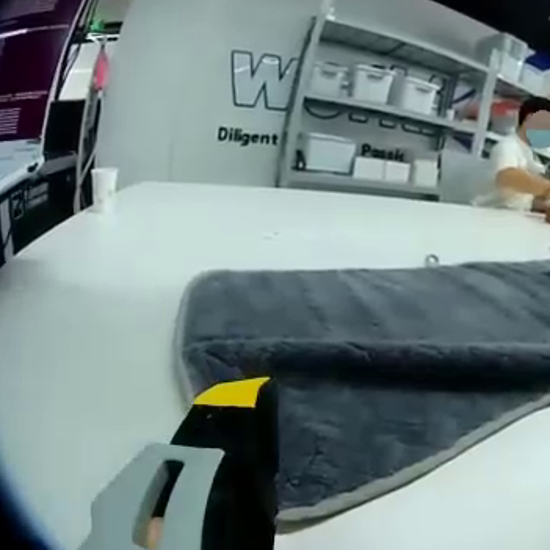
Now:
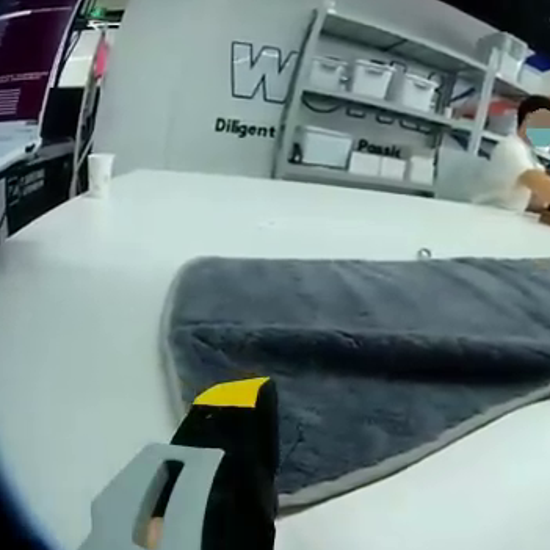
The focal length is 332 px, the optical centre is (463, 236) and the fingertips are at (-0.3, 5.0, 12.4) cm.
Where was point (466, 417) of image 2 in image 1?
[479, 425]
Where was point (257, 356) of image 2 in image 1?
[272, 371]
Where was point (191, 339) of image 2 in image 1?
[205, 355]
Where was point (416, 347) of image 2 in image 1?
[428, 357]
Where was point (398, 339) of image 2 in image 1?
[410, 350]
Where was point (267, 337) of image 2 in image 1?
[280, 352]
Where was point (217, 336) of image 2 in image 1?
[230, 352]
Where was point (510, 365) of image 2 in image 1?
[520, 371]
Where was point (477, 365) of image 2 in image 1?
[488, 373]
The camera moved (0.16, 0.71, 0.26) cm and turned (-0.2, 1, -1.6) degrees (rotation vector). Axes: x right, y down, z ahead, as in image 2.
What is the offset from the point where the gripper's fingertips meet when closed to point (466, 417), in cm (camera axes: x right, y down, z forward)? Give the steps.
Match in image 1: (479, 425)
Lens distortion: too large to triangulate
Depth ~ 19.7 cm
Right of the camera ~ 0.2 cm
Down from the camera ~ 12.0 cm
Offset = (right, down, depth) - fingertips = (0.2, 12.0, 19.7) - (-0.3, 5.0, 12.4) = (0.5, 7.0, 7.3) cm
If I closed now, would that point be between the fingertips? no
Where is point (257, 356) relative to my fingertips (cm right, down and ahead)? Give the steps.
Match in image 1: (272, 371)
Lens distortion: too large to triangulate
Depth ~ 18.7 cm
Right of the camera ~ -14.3 cm
Down from the camera ~ 8.3 cm
Offset = (right, down, depth) - fingertips = (-14.3, 8.3, 18.7) - (-0.3, 5.0, 12.4) = (-14.0, 3.3, 6.3) cm
If I closed now, would that point be between the fingertips? no
